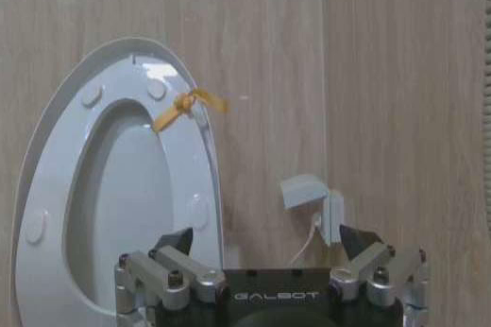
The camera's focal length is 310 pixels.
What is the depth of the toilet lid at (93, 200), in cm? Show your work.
Actual size: about 38.8 cm
Opposite edges: (16, 200), (218, 200)
Apparent size = 218 - 16 = 202 px
Distance from the camera = focal length * actual size / apparent size = 310 * 38.8 / 202 = 59.5 cm
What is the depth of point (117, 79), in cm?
63.0
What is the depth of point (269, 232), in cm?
92.1
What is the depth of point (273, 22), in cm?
91.4
